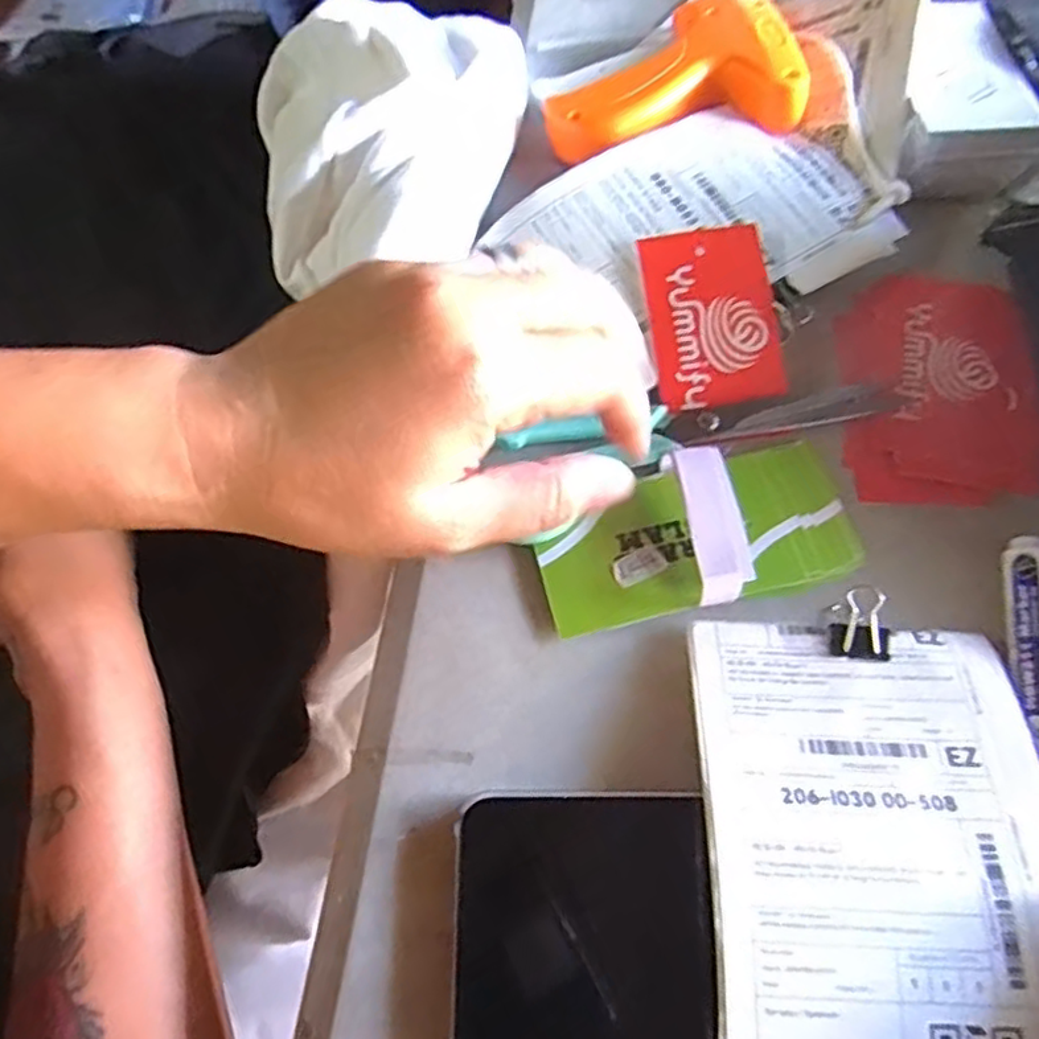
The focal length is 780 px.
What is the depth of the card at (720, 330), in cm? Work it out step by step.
Edge pixels: (697, 229), (727, 405)
Real size ~ 7.1 cm
Size in pixels = sqrt((727 - 697)**2 + (405 - 229)**2) = 179 px
Distance = focal length * real size / size in pixels = 780 * 7.1 / 179 = 30.9 cm
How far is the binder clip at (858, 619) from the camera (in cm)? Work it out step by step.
Edge pixels: (858, 586), (858, 660)
Real size ~ 2.5 cm
Size in pixels = 660 - 586 = 74 px
Distance = focal length * real size / size in pixels = 780 * 2.5 / 74 = 26.4 cm
